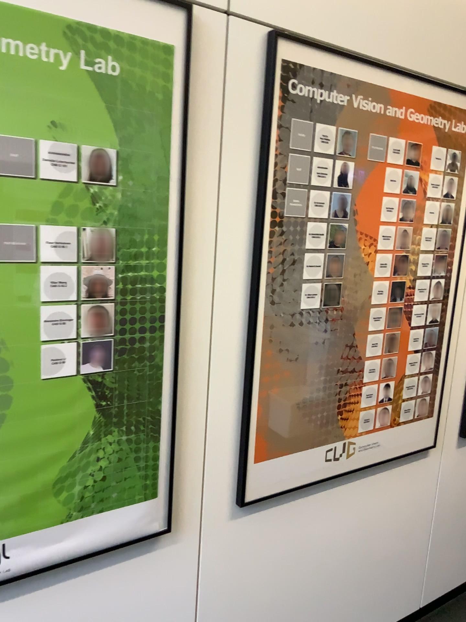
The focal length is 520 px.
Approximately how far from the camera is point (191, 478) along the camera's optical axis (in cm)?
142

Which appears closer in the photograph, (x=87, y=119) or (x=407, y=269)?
(x=87, y=119)

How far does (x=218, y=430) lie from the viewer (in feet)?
4.73

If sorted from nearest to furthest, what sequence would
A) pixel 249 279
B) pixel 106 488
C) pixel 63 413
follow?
pixel 63 413, pixel 106 488, pixel 249 279

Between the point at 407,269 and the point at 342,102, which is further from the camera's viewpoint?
the point at 407,269

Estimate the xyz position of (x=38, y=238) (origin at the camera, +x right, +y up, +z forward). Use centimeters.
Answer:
(-40, 14, 107)

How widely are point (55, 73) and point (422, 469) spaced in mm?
1863

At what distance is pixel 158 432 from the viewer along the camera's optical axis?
1303 mm

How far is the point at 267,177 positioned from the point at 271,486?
91cm

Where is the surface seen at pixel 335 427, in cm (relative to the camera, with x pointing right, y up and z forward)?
(34, -40, 169)

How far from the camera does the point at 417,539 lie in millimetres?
2119

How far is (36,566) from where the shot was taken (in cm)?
120

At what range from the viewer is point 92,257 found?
1.14 m

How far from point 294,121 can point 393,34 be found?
0.49m

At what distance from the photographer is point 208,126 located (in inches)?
49.6

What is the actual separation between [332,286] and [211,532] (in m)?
0.80

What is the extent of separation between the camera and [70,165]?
42.3 inches

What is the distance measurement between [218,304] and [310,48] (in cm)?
72

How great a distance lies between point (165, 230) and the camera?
122cm

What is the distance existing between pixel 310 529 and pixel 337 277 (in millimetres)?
857

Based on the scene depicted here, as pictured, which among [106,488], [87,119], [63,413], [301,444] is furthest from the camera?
[301,444]

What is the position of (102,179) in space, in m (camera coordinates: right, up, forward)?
(-0.28, 0.27, 1.12)
